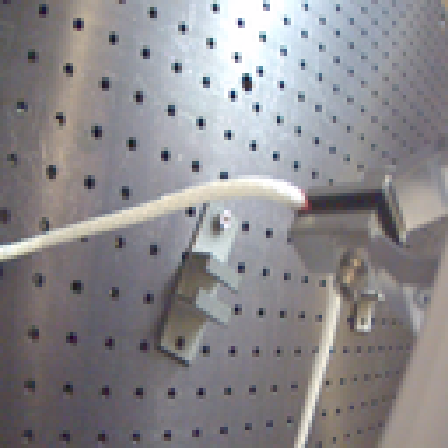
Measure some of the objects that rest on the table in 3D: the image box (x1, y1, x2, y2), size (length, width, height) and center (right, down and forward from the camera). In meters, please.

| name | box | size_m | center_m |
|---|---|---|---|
| gray metal bracket | [161, 203, 242, 364] | [0.087, 0.031, 0.028] | [-0.011, 0.031, 0.250] |

